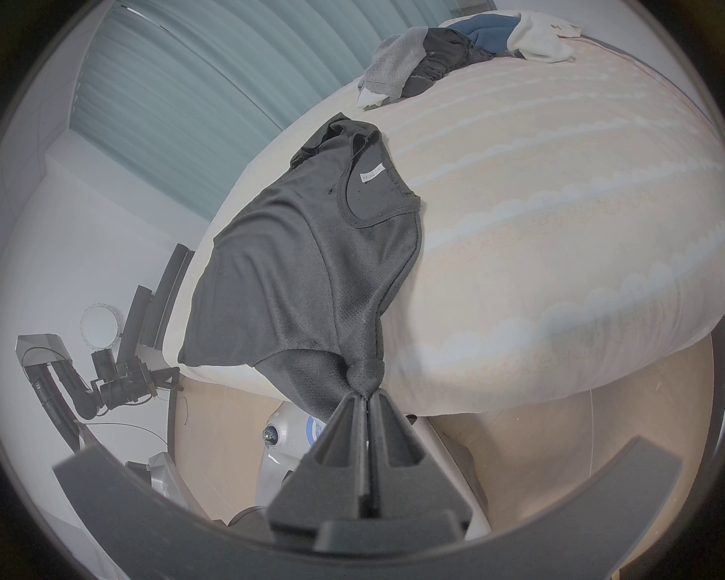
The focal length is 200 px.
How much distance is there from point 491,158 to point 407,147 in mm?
106

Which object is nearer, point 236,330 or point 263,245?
point 236,330

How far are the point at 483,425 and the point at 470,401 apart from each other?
0.47m

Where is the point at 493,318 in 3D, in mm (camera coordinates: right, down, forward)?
(73, 16, 96)

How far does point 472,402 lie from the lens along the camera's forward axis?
10.2 centimetres

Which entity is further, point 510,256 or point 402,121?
point 402,121

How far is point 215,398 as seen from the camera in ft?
3.42

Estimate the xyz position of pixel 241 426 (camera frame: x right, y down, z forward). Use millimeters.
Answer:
(-641, 724, 807)

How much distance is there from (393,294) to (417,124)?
0.822 ft

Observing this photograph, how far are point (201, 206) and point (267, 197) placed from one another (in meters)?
2.52

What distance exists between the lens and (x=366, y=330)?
4.47 inches

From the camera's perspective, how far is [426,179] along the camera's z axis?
164 millimetres

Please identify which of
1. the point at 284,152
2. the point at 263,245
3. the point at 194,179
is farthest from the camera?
the point at 194,179

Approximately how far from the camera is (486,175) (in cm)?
12.9

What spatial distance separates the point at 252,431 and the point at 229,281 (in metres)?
0.90

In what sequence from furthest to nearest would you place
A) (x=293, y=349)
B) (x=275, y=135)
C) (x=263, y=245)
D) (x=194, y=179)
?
1. (x=194, y=179)
2. (x=275, y=135)
3. (x=263, y=245)
4. (x=293, y=349)

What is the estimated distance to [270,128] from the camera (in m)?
1.23

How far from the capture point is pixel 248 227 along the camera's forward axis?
34.4 centimetres

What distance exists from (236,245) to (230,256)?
0.03m

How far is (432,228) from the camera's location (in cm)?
13.9

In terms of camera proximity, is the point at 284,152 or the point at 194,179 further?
the point at 194,179

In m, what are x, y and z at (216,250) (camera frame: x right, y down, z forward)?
(-0.389, -0.106, 0.445)

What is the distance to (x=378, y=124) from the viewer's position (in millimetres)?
271
